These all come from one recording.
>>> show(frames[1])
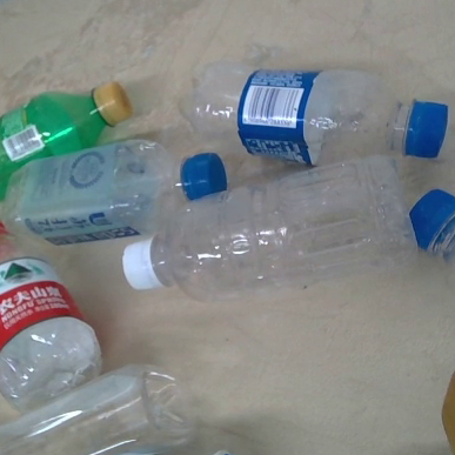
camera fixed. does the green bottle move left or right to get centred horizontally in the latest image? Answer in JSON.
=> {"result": "right"}
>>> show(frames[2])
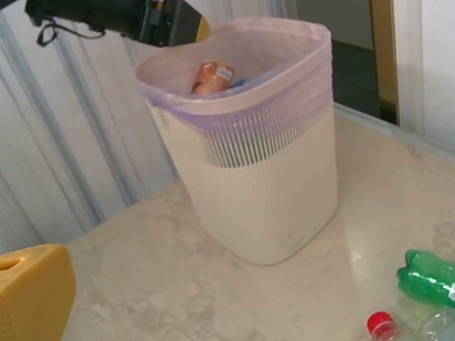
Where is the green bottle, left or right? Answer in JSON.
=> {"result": "right"}
